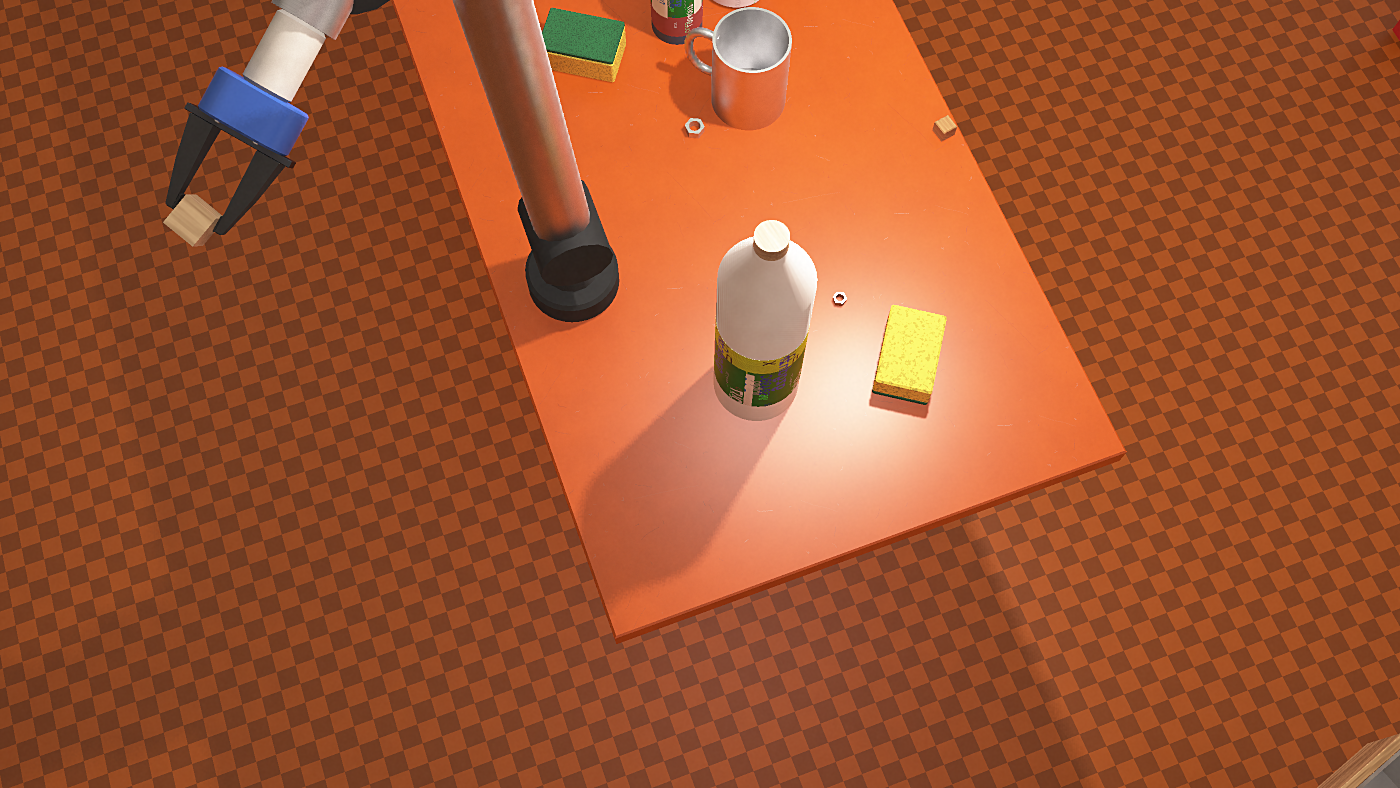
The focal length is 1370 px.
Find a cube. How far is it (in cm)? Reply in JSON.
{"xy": [944, 128], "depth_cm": 151.4}
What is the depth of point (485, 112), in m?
1.541
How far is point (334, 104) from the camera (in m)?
2.491
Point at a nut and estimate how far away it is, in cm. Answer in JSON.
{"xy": [697, 124], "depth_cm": 153.1}
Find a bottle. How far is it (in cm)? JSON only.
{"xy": [762, 322], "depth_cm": 118.6}
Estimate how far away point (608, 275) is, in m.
1.425
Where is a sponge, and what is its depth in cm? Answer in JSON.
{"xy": [584, 44], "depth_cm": 152.7}
